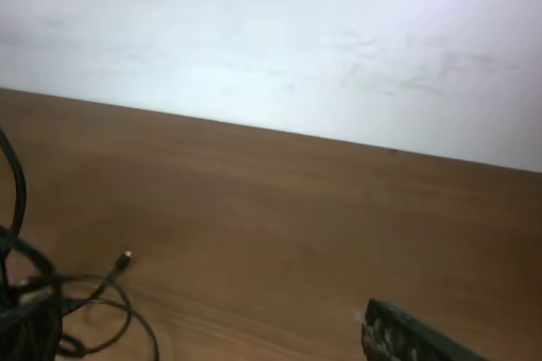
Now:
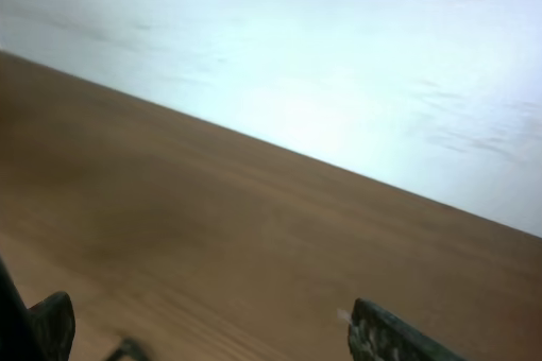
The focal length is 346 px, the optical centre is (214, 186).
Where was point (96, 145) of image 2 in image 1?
[32, 157]
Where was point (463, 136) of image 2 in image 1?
[391, 79]
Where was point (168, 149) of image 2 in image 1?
[109, 146]
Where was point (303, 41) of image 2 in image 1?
[221, 11]
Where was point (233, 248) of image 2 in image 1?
[191, 233]
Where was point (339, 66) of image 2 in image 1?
[262, 30]
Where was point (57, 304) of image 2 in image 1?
on the gripper
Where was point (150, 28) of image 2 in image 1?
[63, 22]
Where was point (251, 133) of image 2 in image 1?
[191, 114]
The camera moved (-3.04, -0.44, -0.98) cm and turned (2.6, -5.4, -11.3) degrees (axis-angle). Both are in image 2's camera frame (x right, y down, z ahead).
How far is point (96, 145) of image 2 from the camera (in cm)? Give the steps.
In image 1: (32, 157)
Lens distortion: small
Without the rotation = (32, 157) rotated by (-2.6, 5.4, 11.3) degrees = (79, 143)
Parallax in x = 79 - 96 = -17 px
Pixels from centre = 79 - 214 = -135 px
Depth = (focal length × move right - pixels from centre × move ahead) / parallax = (346 × (-3.04) - (-135) × (-0.98)) / (-17) = (-1051.84 - 132.3) / (-17) = -1184.14 / (-17) = 69.7 cm
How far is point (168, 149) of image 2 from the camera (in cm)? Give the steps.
In image 1: (109, 146)
Lens distortion: small
Without the rotation = (109, 146) rotated by (-2.6, 5.4, 11.3) degrees = (152, 146)
Parallax in x = 152 - 168 = -16 px
Pixels from centre = 152 - 214 = -62 px
Depth = (focal length × move right - pixels from centre × move ahead) / parallax = (346 × (-3.04) - (-62) × (-0.98)) / (-16) = (-1051.84 - 60.76) / (-16) = -1112.6 / (-16) = 69.5 cm
